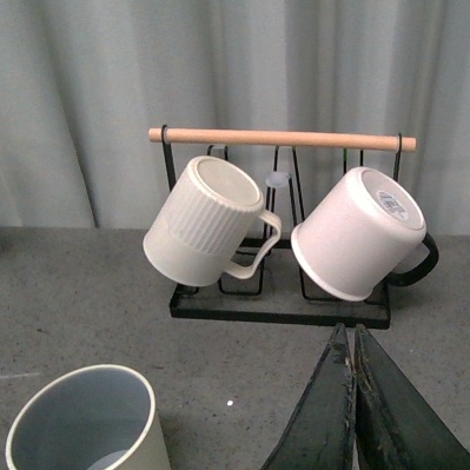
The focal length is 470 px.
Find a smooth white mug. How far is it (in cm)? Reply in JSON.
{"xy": [368, 225], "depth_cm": 37.6}
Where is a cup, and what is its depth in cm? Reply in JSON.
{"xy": [85, 445], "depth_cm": 32.8}
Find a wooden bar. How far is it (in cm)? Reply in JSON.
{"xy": [174, 136], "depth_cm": 44.2}
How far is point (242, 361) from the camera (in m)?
0.435
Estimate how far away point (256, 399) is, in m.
0.399
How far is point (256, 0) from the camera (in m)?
0.479
